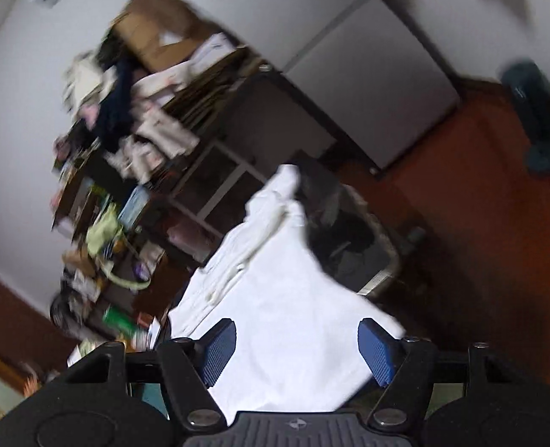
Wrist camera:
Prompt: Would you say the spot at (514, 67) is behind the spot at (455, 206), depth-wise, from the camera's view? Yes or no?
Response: no

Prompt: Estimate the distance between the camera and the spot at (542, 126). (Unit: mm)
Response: approx. 647 millimetres

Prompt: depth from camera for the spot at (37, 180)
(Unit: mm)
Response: approx. 1753 millimetres

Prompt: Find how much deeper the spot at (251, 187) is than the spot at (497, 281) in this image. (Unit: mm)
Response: approx. 1057 millimetres

